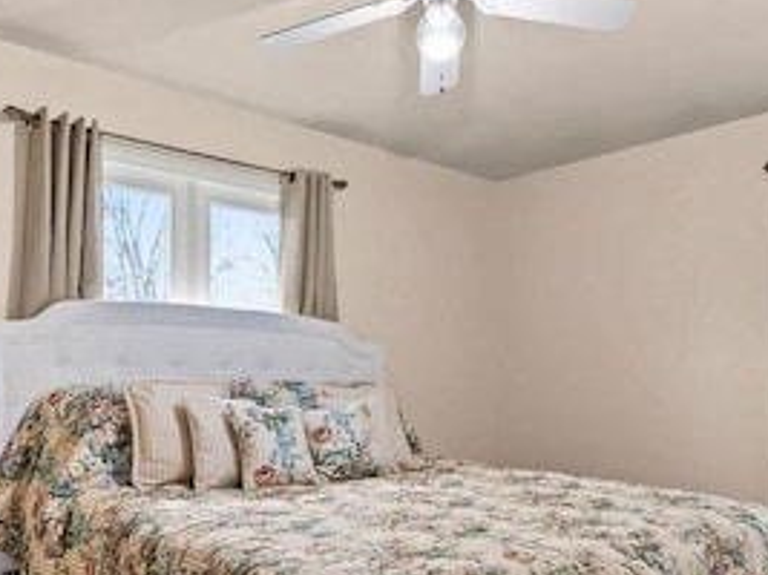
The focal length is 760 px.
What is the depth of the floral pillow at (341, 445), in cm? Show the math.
Endpoints: (333, 399), (346, 480)
True span ≈ 33.9 cm
Apparent span = √((346 - 333)² + (480 - 399)²) = 82 px
Distance from the camera = focal length · true span / apparent span = 760 · 33.9 / 82 = 314.2 cm
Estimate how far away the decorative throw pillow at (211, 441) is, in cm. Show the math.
Endpoints: (205, 395), (217, 489)
True span ≈ 35.3 cm
Apparent span = √((217 - 205)² + (489 - 395)²) = 95 px
Distance from the camera = focal length · true span / apparent span = 760 · 35.3 / 95 = 282.4 cm
